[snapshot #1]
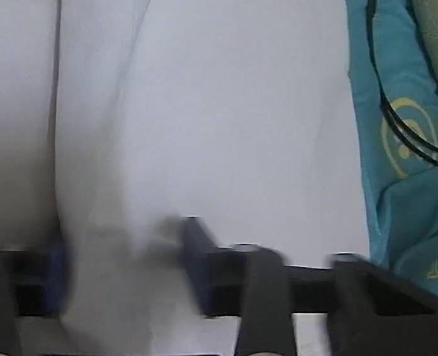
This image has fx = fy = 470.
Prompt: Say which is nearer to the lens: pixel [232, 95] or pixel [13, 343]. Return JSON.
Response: {"value": "pixel [13, 343]"}

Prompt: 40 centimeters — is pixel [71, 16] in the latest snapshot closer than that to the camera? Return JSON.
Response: {"value": true}

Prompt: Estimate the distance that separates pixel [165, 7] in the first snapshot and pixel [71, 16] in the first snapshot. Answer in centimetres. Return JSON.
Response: {"value_cm": 4}

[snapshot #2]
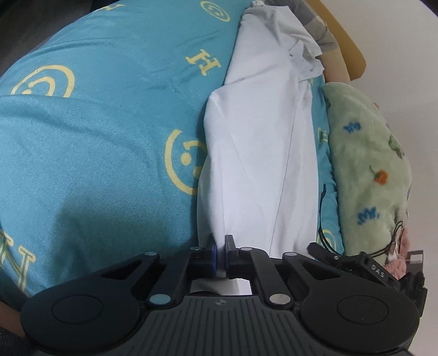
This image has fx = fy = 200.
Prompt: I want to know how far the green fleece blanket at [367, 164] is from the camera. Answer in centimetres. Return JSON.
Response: {"value_cm": 41}

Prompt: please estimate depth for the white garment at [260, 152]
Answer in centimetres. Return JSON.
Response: {"value_cm": 24}

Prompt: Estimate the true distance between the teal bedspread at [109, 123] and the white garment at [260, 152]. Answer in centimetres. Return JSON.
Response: {"value_cm": 17}

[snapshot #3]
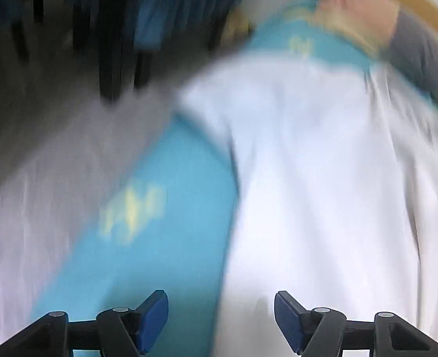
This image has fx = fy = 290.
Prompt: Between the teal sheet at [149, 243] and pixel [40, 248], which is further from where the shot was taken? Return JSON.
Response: {"value": "pixel [40, 248]"}

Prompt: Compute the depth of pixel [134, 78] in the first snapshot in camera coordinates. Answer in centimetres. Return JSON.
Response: {"value_cm": 18}

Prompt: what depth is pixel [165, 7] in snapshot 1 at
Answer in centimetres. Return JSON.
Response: {"value_cm": 19}

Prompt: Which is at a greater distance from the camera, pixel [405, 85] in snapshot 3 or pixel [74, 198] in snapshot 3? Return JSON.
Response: {"value": "pixel [74, 198] in snapshot 3"}

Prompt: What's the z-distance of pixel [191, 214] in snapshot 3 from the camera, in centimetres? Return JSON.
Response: {"value_cm": 23}

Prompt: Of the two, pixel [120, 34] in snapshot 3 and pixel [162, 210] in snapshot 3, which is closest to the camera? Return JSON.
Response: {"value": "pixel [162, 210] in snapshot 3"}

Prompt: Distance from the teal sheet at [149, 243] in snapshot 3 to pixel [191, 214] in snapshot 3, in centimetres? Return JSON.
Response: {"value_cm": 4}

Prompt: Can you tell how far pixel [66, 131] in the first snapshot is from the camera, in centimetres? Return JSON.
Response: {"value_cm": 16}

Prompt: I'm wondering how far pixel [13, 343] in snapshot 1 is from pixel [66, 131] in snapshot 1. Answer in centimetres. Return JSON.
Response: {"value_cm": 11}

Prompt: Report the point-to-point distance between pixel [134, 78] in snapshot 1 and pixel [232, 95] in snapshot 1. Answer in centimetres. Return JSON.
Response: {"value_cm": 5}

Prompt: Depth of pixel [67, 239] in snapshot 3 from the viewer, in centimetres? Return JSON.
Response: {"value_cm": 55}

